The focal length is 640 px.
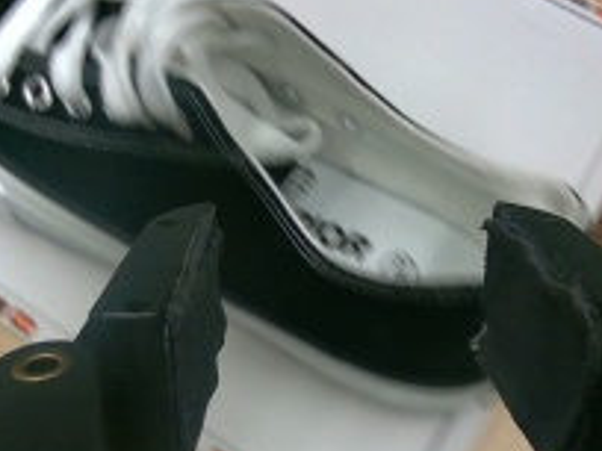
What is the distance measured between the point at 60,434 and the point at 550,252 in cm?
6.8

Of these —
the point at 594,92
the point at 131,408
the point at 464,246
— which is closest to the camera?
the point at 131,408

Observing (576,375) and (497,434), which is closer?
(576,375)

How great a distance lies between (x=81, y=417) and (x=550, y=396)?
0.061m

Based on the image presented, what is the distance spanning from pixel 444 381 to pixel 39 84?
16.9cm

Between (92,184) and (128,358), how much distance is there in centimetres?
15.1

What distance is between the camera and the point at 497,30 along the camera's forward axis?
26.9 centimetres

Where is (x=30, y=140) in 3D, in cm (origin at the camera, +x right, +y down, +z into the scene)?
(-9.1, -2.8, 21.9)

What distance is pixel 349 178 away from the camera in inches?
9.56

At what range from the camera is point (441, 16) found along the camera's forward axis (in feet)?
0.900

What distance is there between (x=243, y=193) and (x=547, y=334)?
0.462 feet

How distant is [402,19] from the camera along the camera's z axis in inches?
10.83

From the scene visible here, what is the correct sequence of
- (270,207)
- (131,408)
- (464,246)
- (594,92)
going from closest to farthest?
(131,408) → (270,207) → (464,246) → (594,92)

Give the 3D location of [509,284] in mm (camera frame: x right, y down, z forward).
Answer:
(33, 9, 99)

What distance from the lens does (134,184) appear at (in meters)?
0.216

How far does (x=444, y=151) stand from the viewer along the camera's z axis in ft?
0.745

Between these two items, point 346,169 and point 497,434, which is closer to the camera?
point 346,169

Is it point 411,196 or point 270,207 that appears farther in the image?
point 411,196

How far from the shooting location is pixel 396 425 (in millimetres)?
228

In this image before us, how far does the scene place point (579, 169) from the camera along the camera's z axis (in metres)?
0.238

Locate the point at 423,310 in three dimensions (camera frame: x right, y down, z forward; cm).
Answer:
(4.1, 2.9, 21.4)

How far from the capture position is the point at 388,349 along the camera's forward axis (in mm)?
214
